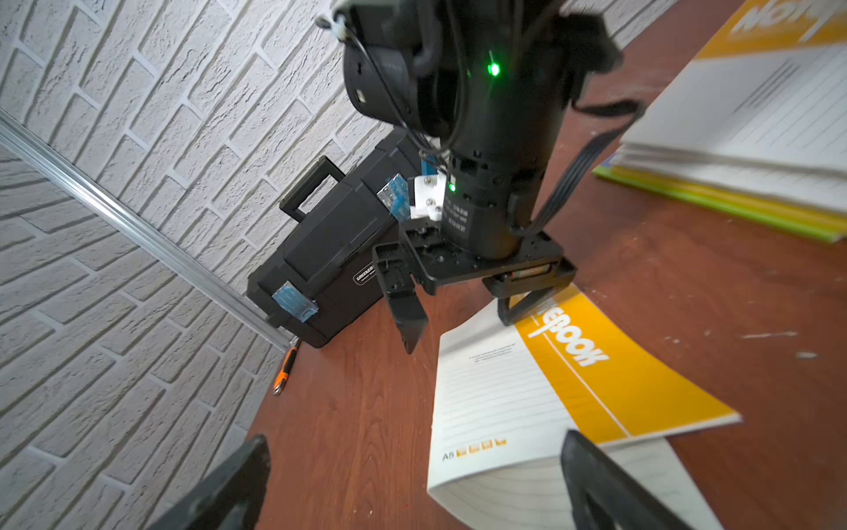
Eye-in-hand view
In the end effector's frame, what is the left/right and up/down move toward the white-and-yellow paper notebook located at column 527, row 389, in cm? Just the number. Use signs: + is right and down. 8.3, 8.6
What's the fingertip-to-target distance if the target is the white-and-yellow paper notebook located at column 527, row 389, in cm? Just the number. 15.6
